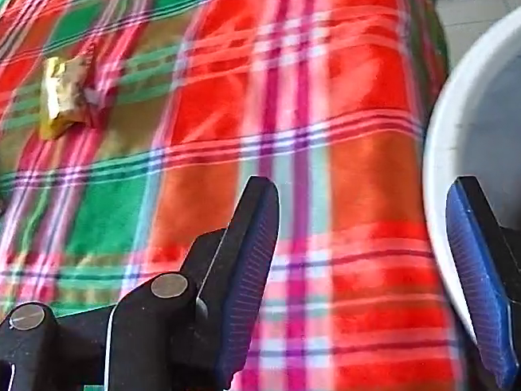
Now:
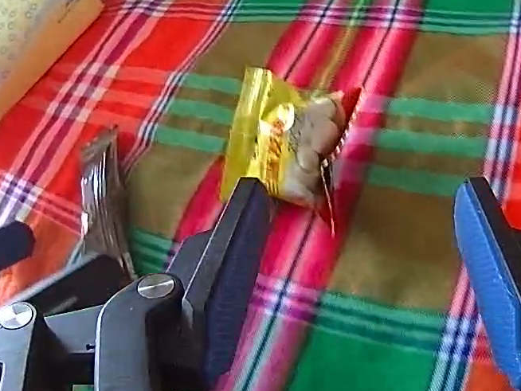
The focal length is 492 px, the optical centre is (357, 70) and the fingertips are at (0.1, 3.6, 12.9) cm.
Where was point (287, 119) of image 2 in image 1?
[61, 72]
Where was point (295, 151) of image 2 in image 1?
[65, 86]
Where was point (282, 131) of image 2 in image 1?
[59, 78]
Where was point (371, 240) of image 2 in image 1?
[115, 131]
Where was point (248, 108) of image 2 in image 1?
[46, 82]
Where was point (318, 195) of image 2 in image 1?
[86, 113]
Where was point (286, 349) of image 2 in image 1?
[75, 200]
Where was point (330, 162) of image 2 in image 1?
[87, 91]
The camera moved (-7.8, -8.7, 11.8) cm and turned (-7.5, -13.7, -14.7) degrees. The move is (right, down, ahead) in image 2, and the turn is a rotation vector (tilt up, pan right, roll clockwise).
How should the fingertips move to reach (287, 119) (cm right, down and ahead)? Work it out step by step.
Same point in image 1: (61, 72)
Lens distortion: too large to triangulate
Estimated depth: about 16.5 cm
Right of the camera = (x - centre x) * depth / focal length = (287 - 357) * 16.5 / 492 = -2.3 cm
Down from the camera = (y - centre y) * depth / focal length = (119 - 70) * 16.5 / 492 = 1.6 cm
From the fingertips = (right, down, depth) - fingertips = (-2.3, 1.6, 16.5) - (0.1, 3.6, 12.9) = (-2.4, -2.0, 3.6) cm
Would closing now pinch that exact spot? no
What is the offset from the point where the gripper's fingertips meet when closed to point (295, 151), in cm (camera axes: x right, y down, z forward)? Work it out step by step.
Same point in image 1: (65, 86)
Lens distortion: large, but it mostly cancels out here
Without the rotation = (65, 86) rotated by (7.5, 13.7, 14.7) degrees = (216, -31)
Parallax in y = -31 - 151 = -182 px
Pixels from centre = -31 - 70 = -101 px
Depth = (focal length * move down - pixels from centre * move ahead) / parallax = (492 * (-8.7) - (-101) * 11.8) / (-182) = (-4280.4 - (-1191.8)) / (-182) = -3088.6 / (-182) = 17.0 cm
Right of the camera = (x - centre x) * depth / focal length = (295 - 357) * 17.0 / 492 = -2.1 cm
Down from the camera = (y - centre y) * depth / focal length = (151 - 70) * 17.0 / 492 = 2.8 cm
From the fingertips = (right, down, depth) - fingertips = (-2.1, 2.8, 17.0) - (0.1, 3.6, 12.9) = (-2.2, -0.8, 4.1) cm
Would closing now pinch that exact spot? no
